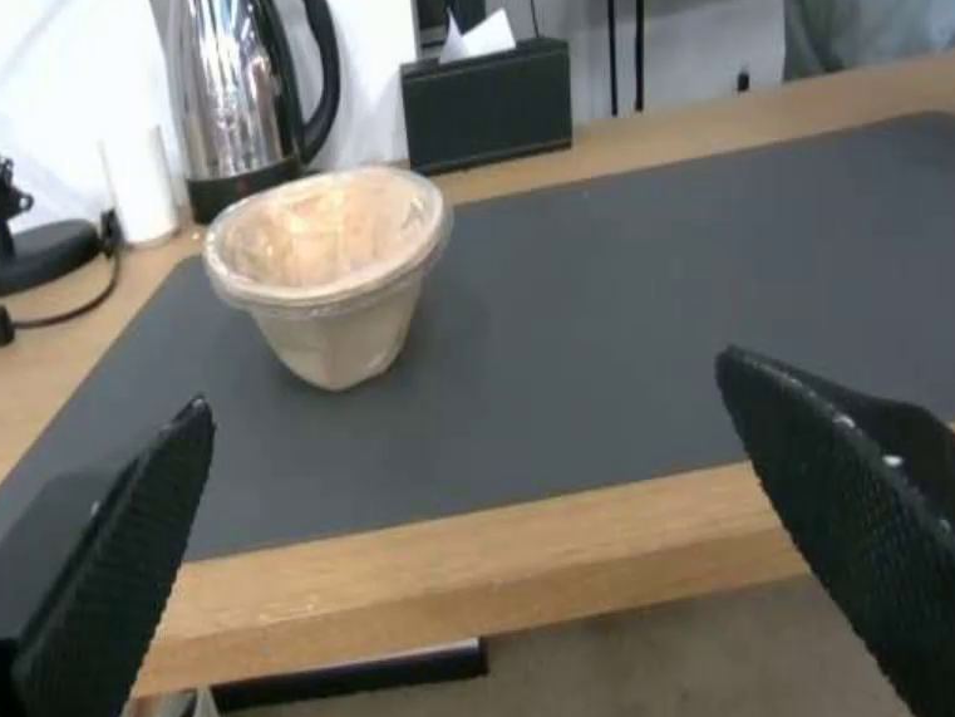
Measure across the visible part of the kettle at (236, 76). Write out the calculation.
True span ≈ 19.9 cm
Opposite edges: (170, 86), (338, 62)
Span in pixels = √((338 − 170)² + (86 − 62)²) = 170 px
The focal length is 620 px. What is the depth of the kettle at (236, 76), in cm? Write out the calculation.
Distance = focal length × true span ÷ span in pixels = 620 × 19.9 ÷ 170 = 72.6 cm
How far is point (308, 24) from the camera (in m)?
0.784
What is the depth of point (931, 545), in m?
0.074
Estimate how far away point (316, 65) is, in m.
0.793
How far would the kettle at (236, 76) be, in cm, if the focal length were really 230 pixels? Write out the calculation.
Distance = focal length × true span ÷ span in pixels = 230 × 19.9 ÷ 170 = 26.9 cm
